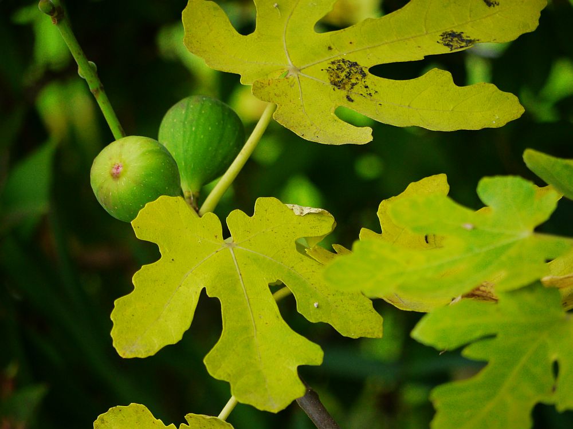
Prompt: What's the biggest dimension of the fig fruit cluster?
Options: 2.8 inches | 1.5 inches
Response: 2.8 inches

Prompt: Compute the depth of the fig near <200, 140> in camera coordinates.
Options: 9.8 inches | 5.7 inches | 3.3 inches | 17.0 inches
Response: 17.0 inches

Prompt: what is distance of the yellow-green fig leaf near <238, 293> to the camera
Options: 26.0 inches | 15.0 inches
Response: 15.0 inches

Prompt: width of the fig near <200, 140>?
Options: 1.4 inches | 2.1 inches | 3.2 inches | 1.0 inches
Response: 1.4 inches

